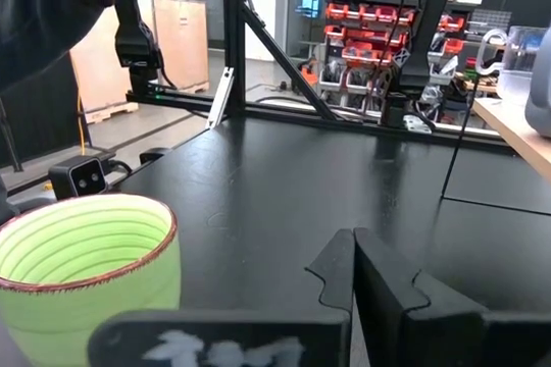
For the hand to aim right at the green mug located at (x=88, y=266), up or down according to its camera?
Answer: Down
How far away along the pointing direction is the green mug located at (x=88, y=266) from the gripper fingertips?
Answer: 3.3 inches
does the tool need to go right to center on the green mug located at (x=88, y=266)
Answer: No
